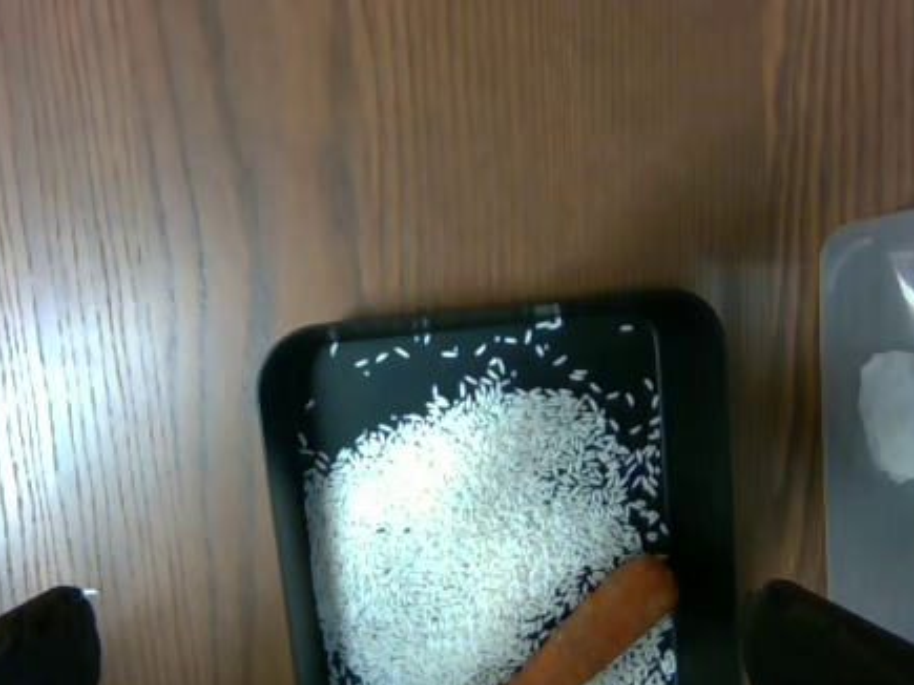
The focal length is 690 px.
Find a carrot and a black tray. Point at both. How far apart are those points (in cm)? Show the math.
Carrot: at (631, 599), depth: about 29.8 cm
Black tray: at (677, 333), depth: about 30.0 cm
Offset in the image plane: about 11.9 cm
Depth offset = 30.0 - 29.8 = 0.2 cm
Total distance = sqrt(offset in the image plane^2 + depth offset^2) = sqrt(11.9^2 + 0.2^2) = 11.9 cm
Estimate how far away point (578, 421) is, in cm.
31.2
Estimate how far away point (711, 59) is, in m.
0.303
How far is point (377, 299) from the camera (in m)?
0.298
